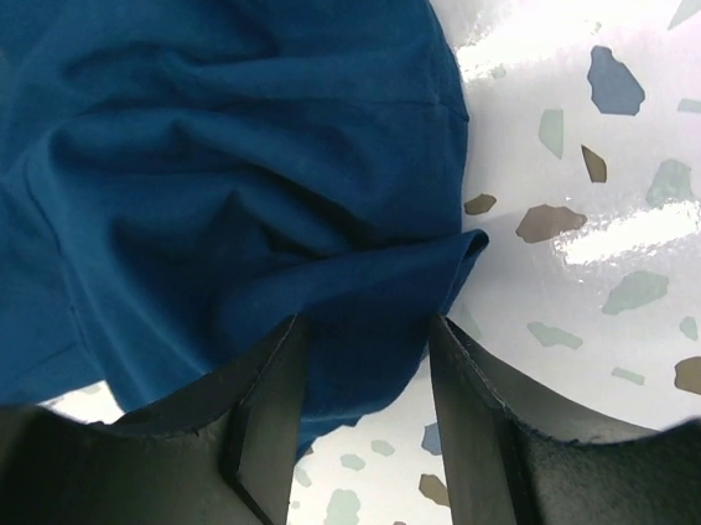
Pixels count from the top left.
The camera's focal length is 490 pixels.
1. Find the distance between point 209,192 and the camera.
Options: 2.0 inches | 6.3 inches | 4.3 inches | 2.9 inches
6.3 inches
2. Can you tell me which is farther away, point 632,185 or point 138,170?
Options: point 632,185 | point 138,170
point 138,170
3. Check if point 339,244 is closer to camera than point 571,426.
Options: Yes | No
No
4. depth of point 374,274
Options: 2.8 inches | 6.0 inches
6.0 inches
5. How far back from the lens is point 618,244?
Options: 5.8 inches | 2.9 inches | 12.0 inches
5.8 inches
